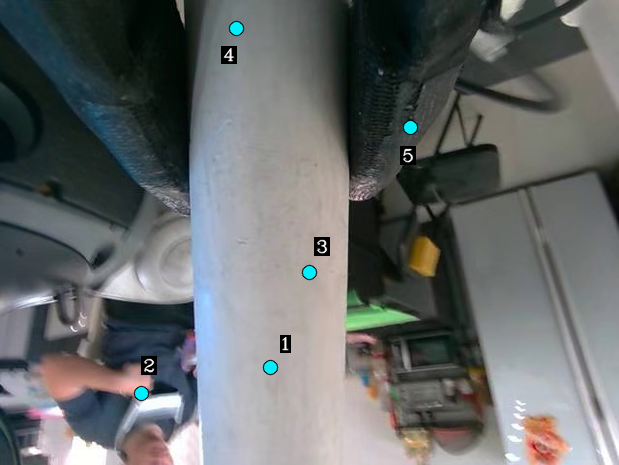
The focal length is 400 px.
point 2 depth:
1.010 meters.
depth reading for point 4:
0.067 meters.
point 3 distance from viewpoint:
0.070 meters.
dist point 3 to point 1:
0.018 meters.
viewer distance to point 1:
0.068 meters.
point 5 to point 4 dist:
0.034 meters.
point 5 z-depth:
0.067 meters.
